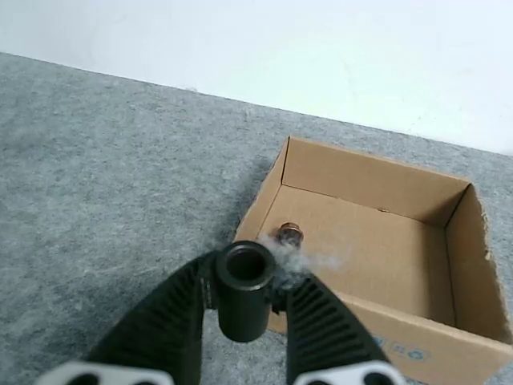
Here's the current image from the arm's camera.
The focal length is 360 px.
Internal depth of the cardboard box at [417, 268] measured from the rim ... 5.0 cm
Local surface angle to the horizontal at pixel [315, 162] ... 89°
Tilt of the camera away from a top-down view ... 52°
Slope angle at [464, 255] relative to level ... 87°
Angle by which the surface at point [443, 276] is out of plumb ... 89°
